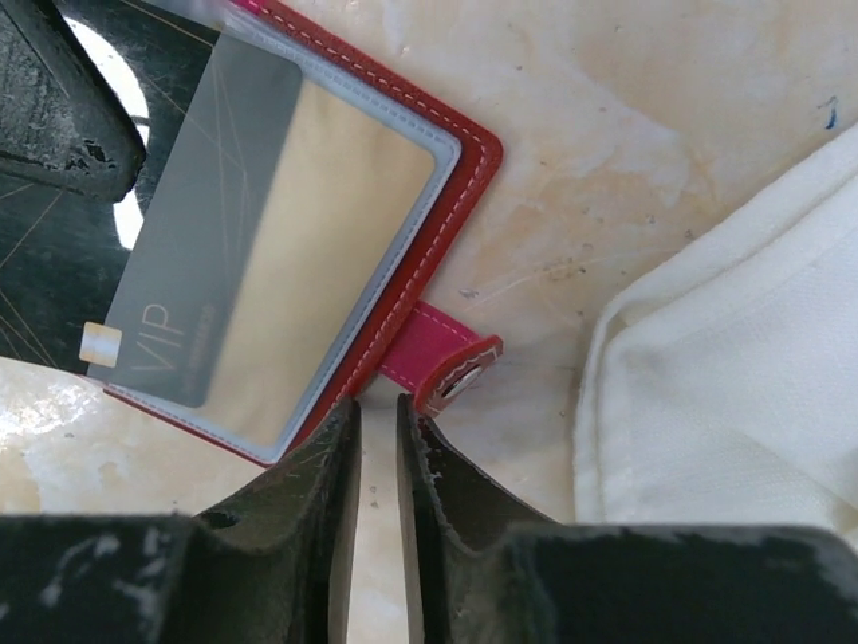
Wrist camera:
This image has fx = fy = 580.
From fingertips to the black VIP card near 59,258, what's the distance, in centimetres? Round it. 8 centimetres.
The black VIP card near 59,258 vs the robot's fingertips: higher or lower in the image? Higher.
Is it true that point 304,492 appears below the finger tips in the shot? Yes.
